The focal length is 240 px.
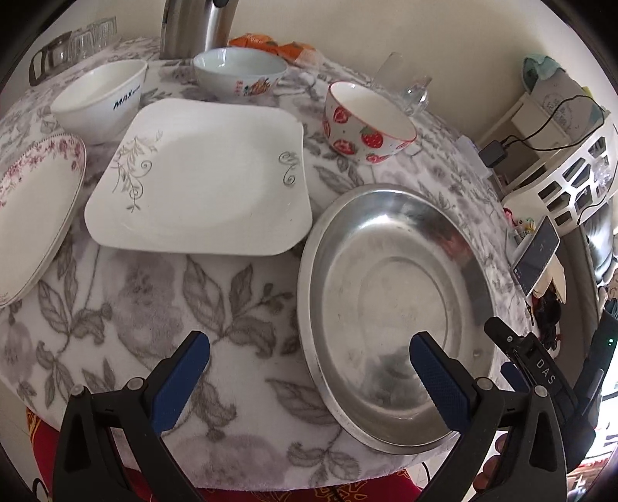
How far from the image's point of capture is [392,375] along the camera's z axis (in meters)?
0.169

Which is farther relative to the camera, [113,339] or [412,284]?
[412,284]

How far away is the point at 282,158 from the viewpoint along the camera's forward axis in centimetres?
19.3

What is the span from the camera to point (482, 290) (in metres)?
0.214

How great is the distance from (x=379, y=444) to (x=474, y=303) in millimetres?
190

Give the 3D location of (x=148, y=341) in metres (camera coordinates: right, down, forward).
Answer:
(-0.101, 0.047, 0.120)

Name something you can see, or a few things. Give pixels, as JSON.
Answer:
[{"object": "floral round plate", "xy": [35, 216]}]

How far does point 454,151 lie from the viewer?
0.400 metres

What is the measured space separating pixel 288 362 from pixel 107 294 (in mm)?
134

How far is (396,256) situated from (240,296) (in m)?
0.146

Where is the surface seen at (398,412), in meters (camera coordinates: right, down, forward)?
(0.073, 0.119, 0.157)

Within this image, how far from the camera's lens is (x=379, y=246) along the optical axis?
0.210 meters

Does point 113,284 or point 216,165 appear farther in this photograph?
point 216,165

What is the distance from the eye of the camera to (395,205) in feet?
0.688

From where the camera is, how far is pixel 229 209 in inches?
6.58

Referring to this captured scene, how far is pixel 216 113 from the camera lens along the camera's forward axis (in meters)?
0.183

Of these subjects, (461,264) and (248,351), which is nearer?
(248,351)
